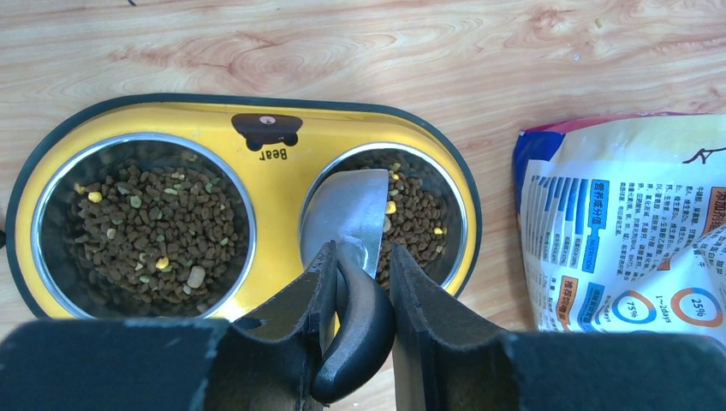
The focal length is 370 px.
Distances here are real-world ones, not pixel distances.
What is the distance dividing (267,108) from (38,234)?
0.178m

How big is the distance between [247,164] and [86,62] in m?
0.153

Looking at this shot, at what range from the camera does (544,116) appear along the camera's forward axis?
1.252 ft

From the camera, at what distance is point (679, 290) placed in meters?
0.210

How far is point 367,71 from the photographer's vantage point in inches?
13.17

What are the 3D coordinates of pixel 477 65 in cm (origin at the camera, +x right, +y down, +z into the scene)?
(10.6, -14.0, 36.2)

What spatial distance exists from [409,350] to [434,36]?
0.331 metres

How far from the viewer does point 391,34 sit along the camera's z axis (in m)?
0.340

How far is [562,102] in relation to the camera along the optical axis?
0.387 metres

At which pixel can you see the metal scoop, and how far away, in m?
(350, 205), 0.181 m

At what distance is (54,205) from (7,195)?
0.063 metres

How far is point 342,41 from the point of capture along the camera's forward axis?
329mm

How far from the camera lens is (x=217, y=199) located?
0.286 metres

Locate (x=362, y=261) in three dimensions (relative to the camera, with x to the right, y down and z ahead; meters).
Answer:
(-0.003, 0.023, 0.162)

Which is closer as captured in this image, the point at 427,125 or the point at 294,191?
the point at 294,191

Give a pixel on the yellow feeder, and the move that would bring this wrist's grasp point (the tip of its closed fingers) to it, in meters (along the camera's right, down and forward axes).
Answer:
(266, 171), offset (-0.074, -0.044, 0.121)

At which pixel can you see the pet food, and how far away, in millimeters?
(154, 231), 265 millimeters

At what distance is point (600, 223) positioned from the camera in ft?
0.864

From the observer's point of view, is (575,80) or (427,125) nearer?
(427,125)

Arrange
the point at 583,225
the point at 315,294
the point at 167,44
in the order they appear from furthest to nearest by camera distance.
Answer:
the point at 167,44 > the point at 583,225 > the point at 315,294
